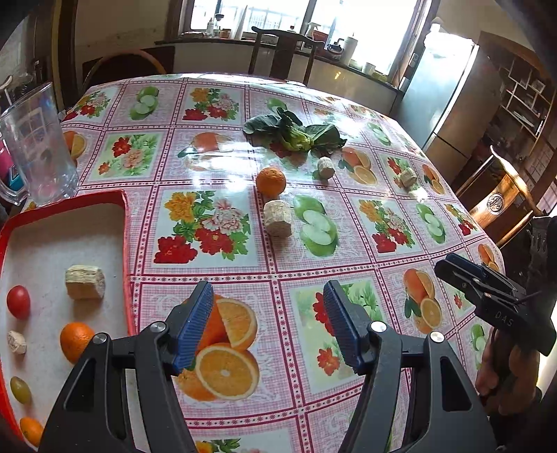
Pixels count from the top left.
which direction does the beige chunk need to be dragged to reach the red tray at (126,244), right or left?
Left.

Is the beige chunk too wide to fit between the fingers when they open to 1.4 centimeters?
Yes.

